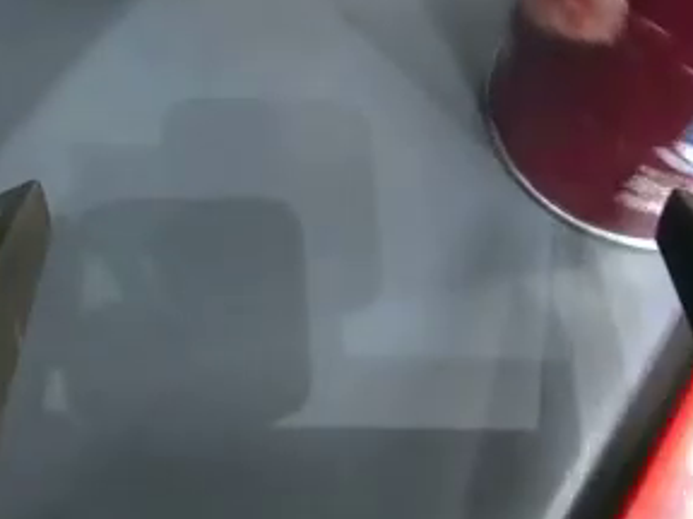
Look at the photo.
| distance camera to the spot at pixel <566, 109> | 0.142 m. |
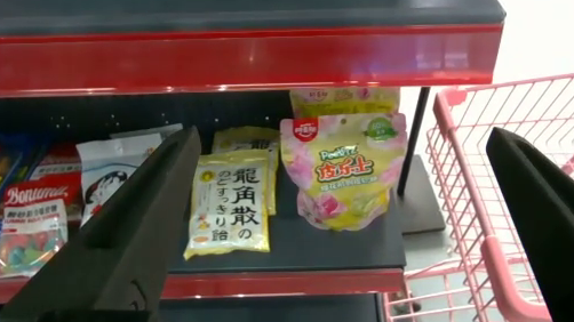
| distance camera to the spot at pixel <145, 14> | 0.274 m. |
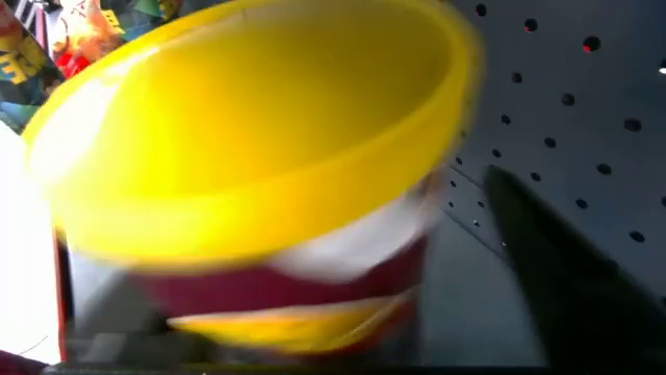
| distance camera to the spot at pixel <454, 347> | 0.209 m. |
